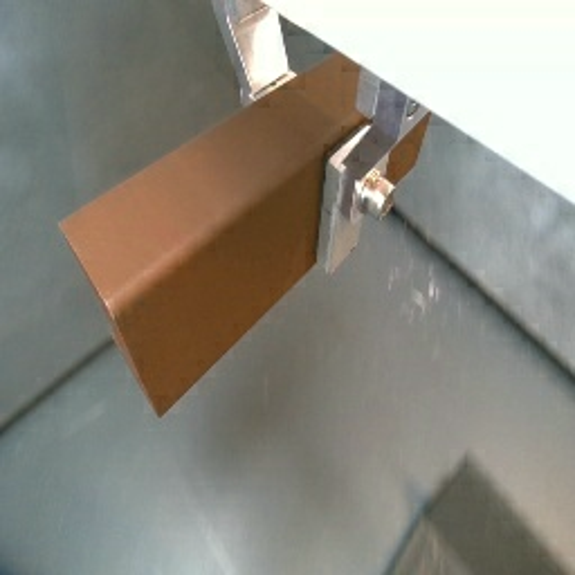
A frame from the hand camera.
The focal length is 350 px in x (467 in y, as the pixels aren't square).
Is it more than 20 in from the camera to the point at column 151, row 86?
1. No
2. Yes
1.
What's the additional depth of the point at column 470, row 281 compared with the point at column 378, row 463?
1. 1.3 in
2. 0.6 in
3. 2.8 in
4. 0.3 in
3.
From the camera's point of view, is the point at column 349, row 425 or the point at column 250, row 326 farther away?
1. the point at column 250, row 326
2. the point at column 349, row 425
2.
